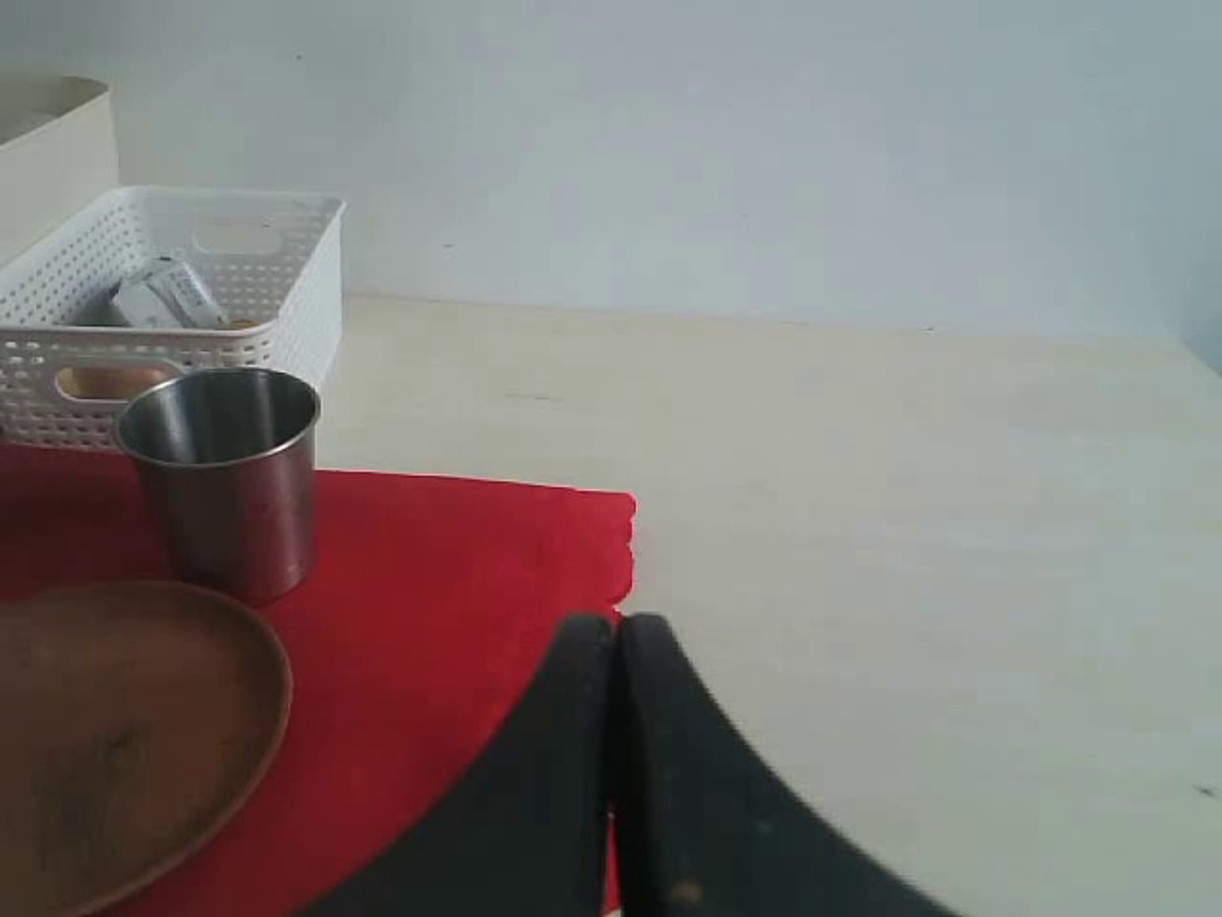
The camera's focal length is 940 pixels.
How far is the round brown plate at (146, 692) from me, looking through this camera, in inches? 13.7 in
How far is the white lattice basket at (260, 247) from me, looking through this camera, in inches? 24.7 in
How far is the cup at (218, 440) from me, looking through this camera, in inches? 16.4 in
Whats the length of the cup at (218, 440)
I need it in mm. 93 mm
